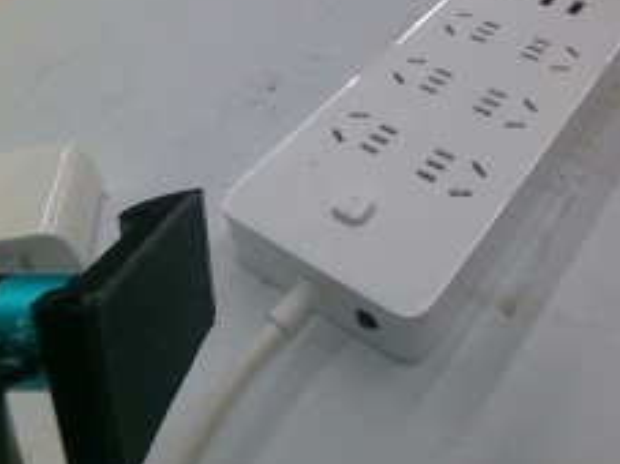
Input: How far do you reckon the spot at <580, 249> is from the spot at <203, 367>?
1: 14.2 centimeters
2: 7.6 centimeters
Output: 1: 14.2 centimeters
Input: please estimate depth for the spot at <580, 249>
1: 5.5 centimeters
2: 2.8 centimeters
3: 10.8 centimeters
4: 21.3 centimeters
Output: 4: 21.3 centimeters
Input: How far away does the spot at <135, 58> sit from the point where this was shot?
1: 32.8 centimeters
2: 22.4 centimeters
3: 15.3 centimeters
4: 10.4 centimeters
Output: 1: 32.8 centimeters
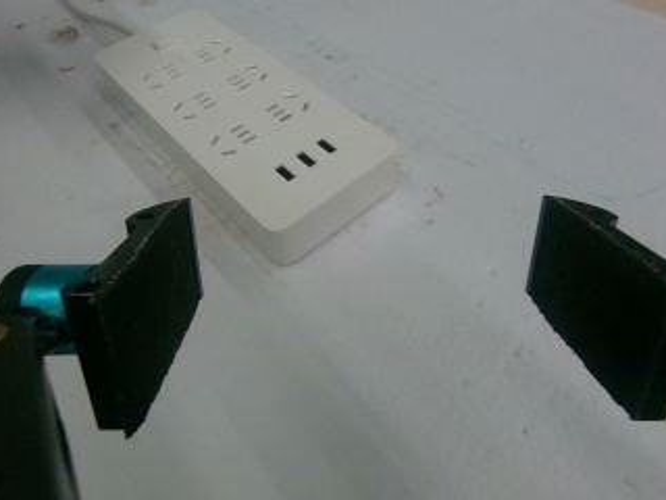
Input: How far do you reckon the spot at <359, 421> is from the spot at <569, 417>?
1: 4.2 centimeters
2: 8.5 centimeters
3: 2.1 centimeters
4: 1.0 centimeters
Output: 2: 8.5 centimeters
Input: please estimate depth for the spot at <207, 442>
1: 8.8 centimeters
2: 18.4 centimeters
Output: 2: 18.4 centimeters
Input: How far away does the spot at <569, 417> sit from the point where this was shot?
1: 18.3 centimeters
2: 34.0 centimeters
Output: 1: 18.3 centimeters
